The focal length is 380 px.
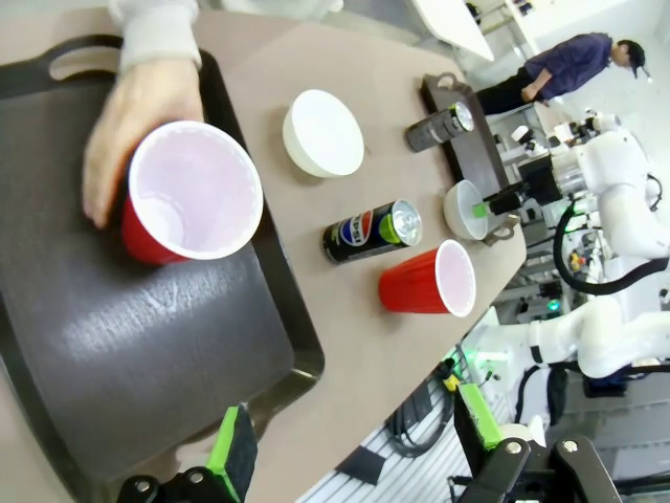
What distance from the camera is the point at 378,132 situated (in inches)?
23.82

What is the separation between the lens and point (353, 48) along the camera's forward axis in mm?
609

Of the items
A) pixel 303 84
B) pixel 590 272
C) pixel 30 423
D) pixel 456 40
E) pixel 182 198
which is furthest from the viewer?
pixel 590 272

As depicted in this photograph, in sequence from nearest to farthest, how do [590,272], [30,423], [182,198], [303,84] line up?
[30,423] < [182,198] < [303,84] < [590,272]

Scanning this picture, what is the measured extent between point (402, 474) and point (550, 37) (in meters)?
4.125

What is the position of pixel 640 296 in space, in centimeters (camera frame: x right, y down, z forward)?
(211.5, 24.4, 193.1)

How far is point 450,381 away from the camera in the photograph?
760 millimetres

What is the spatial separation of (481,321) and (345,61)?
713mm

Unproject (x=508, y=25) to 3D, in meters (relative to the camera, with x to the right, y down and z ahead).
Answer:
(1.889, -2.432, 3.105)

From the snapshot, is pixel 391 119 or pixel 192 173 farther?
pixel 391 119

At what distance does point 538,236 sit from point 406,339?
2157 mm

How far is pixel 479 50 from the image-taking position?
4.295 feet

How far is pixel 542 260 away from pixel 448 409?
6.396ft

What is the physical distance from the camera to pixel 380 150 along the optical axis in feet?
1.961

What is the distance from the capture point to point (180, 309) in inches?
13.31

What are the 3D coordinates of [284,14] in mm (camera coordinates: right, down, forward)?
(-70, -403, 532)

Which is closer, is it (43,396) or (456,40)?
(43,396)

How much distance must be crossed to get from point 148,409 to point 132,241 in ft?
0.488

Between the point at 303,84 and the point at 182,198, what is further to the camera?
the point at 303,84

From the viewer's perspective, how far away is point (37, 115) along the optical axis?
25.2 cm

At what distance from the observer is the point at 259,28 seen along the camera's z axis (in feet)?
1.538

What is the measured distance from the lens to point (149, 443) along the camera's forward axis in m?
0.289

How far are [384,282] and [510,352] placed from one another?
53.3cm
